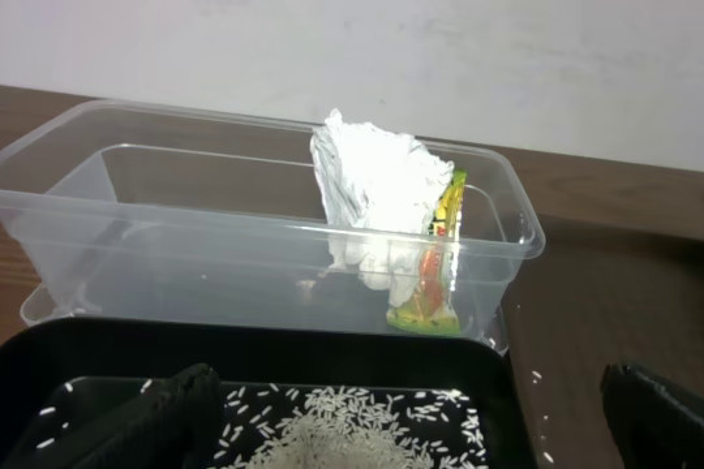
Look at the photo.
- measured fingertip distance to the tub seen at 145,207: 18.9 cm.
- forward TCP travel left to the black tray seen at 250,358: 12.4 cm.
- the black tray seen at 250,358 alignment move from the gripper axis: Left 9.5 cm, then down 10.6 cm.
